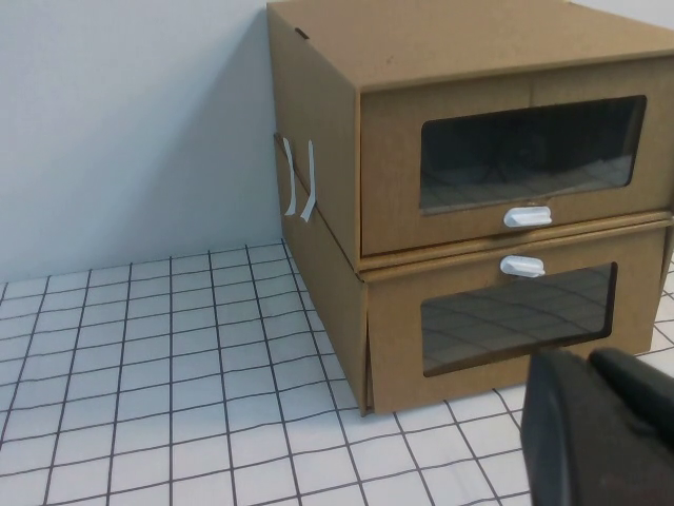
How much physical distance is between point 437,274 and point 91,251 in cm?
47.7

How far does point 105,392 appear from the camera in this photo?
0.600 meters

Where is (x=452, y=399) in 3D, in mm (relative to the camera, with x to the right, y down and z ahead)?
(100, 123, 567)

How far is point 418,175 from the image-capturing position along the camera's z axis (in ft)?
1.525

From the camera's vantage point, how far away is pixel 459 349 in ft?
1.788

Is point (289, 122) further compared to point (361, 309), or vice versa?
point (289, 122)

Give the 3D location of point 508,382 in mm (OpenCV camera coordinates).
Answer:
(151, 109, 574)

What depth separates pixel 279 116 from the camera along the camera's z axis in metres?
0.723

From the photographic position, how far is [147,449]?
1.759 ft

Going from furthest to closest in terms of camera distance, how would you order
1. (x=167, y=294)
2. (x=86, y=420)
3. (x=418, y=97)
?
(x=167, y=294) > (x=86, y=420) > (x=418, y=97)

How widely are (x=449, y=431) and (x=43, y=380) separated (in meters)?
0.384

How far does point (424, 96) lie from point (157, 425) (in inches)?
14.01

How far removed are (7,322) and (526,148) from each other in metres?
0.568

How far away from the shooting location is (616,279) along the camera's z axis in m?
0.559

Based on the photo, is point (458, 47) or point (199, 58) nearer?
point (458, 47)

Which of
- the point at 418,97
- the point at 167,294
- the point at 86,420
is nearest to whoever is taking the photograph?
the point at 418,97

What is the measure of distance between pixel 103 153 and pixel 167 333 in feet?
0.749

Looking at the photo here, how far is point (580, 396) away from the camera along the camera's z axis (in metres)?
0.096

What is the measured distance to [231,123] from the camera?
2.472ft

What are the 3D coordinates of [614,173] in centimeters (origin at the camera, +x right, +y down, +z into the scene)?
(21.9, -6.9, 51.4)

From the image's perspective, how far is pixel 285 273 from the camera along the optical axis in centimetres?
76.2

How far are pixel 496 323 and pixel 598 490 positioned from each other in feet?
1.596

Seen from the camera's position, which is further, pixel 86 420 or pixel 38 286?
pixel 38 286
